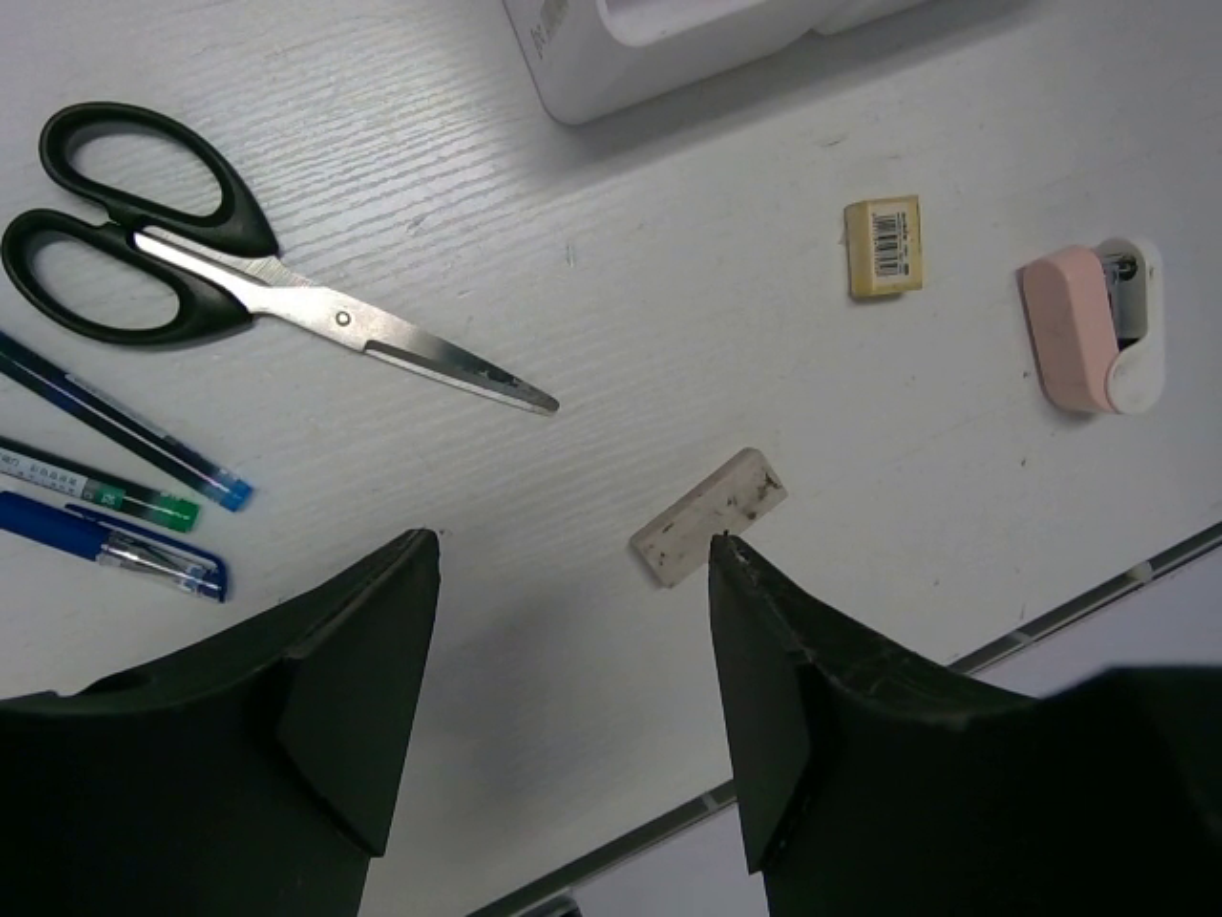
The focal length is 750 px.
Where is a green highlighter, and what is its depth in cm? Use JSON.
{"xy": [142, 505], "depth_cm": 21.6}
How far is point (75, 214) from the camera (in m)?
0.20
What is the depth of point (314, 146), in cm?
21.9
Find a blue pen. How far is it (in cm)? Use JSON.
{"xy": [104, 539], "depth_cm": 21.4}
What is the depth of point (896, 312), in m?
0.28
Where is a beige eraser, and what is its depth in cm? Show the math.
Position in the image: (884, 228)
Endpoints: (881, 199), (888, 294)
Apparent span = √((888 - 881)² + (294 - 199)²) = 95 px
Actual span ≈ 3.2 cm
Distance = focal length × actual span / apparent span = 750 × 3.2 / 95 = 25.3 cm
